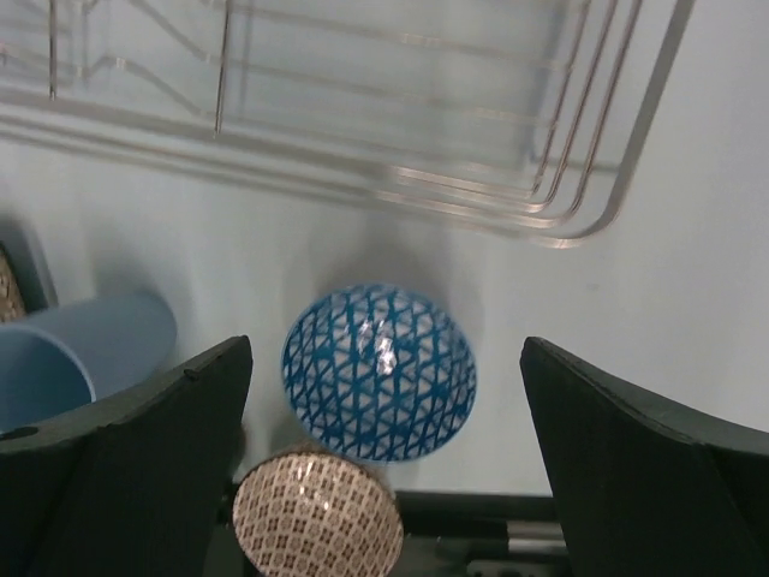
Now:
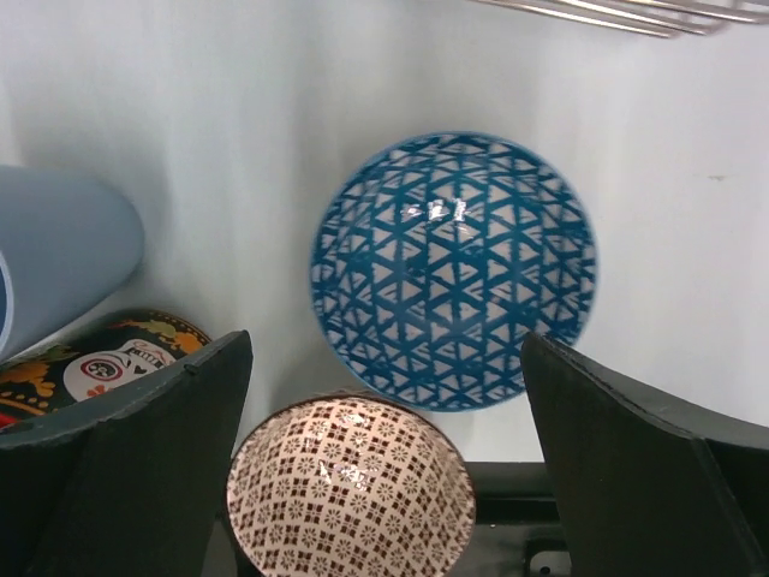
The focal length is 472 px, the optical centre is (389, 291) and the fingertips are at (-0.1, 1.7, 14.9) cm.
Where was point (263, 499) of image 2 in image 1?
[261, 516]
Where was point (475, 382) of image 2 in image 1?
[402, 442]
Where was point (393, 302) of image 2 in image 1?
[350, 378]
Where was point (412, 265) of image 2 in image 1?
[364, 351]
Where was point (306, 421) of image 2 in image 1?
[293, 459]
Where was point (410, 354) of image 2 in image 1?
[360, 418]
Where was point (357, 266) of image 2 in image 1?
[321, 355]
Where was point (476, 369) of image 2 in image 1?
[405, 431]
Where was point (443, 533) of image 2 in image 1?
[387, 545]
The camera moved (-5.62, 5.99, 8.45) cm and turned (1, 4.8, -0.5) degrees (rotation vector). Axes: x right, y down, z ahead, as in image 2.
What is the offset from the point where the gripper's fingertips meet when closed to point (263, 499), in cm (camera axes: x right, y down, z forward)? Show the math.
In image 1: (261, 516)
Lens distortion: small
Corrected for the turn = (261, 516) rotated by (-1, -4.8, 0.5) degrees = (214, 531)
Parallax in x = 214 - 263 = -49 px
Pixels from centre = 214 - 389 = -175 px
Depth = (focal length * move right - pixels from centre * move ahead) / parallax = (472 * (-5.62) - (-175) * 8.45) / (-49) = (-2652.64 - (-1478.75)) / (-49) = -1173.89 / (-49) = 24.0 cm
Right of the camera = (x - centre x) * depth / focal length = (263 - 389) * 24.0 / 472 = -6.4 cm
Down from the camera = (y - centre y) * depth / focal length = (499 - 291) * 24.0 / 472 = 10.6 cm
Offset = (right, down, depth) - fingertips = (-6.4, 10.6, 24.0) - (-0.1, 1.7, 14.9) = (-6.3, 8.9, 9.1) cm
Is that point where the fingertips would close? no
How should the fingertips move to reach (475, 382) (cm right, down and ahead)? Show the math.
In image 1: (402, 442)
Lens distortion: small
Corrected for the turn = (402, 442) rotated by (-1, -4.8, 0.5) degrees = (361, 451)
Parallax in x = 361 - 475 = -114 px
Pixels from centre = 361 - 389 = -28 px
Depth = (focal length * move right - pixels from centre * move ahead) / parallax = (472 * (-5.62) - (-28) * 8.45) / (-114) = (-2652.64 - (-236.6)) / (-114) = -2416.04 / (-114) = 21.2 cm
Right of the camera = (x - centre x) * depth / focal length = (475 - 389) * 21.2 / 472 = 3.9 cm
Down from the camera = (y - centre y) * depth / focal length = (382 - 291) * 21.2 / 472 = 4.1 cm
Offset = (right, down, depth) - fingertips = (3.9, 4.1, 21.2) - (-0.1, 1.7, 14.9) = (4.0, 2.4, 6.3) cm
Is that point where the fingertips would close? no
